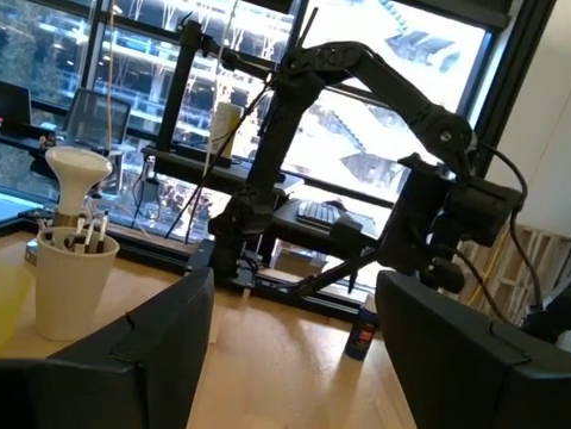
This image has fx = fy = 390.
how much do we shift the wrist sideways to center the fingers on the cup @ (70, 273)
20.3 centimetres left, more or less.

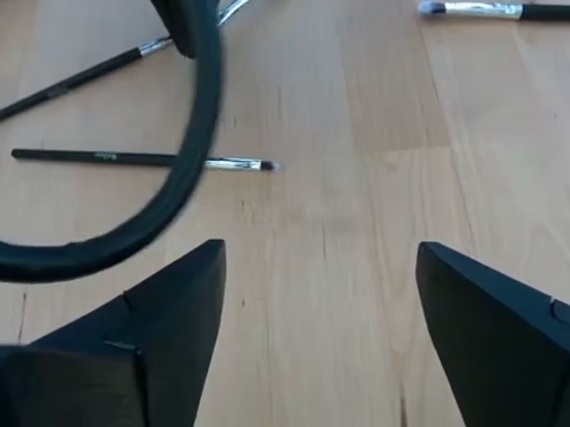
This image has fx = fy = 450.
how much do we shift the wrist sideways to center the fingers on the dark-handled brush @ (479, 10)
10.1 centimetres right, more or less.

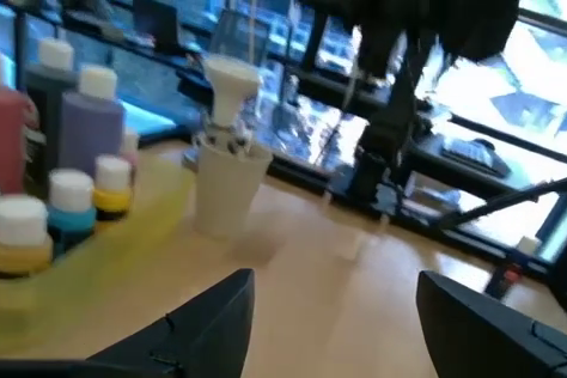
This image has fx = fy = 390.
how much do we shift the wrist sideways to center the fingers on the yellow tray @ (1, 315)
19.4 centimetres left, more or less.

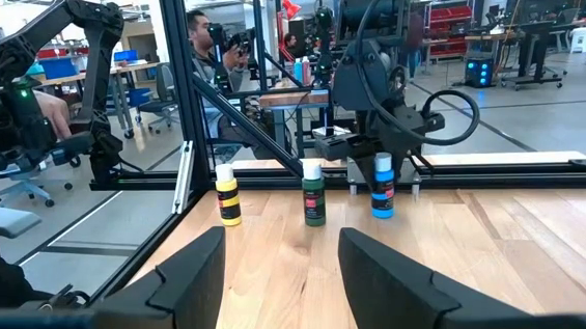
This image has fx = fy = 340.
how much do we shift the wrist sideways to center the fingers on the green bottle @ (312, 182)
7.5 centimetres right, more or less.

